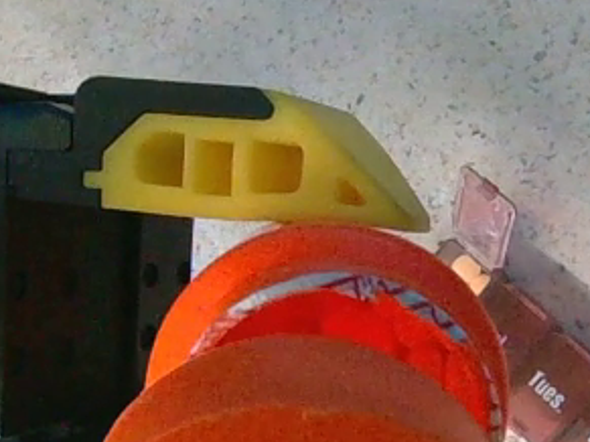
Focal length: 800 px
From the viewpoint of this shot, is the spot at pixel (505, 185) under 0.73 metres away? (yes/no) Yes.
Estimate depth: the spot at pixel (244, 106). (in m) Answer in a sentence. The range from the camera to the spot at pixel (244, 106) is 0.153 metres.
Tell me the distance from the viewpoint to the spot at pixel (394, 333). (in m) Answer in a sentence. The depth at the spot at pixel (394, 333) is 0.109 metres.
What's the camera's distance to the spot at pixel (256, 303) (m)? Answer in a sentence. The camera is separated from the spot at pixel (256, 303) by 0.114 metres.
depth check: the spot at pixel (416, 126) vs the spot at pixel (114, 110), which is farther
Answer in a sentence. In this photo, of the spot at pixel (416, 126) and the spot at pixel (114, 110), the more distant one is the spot at pixel (416, 126).
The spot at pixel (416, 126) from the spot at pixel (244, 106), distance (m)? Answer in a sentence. As the crow flies, the spot at pixel (416, 126) to the spot at pixel (244, 106) is 0.218 metres.
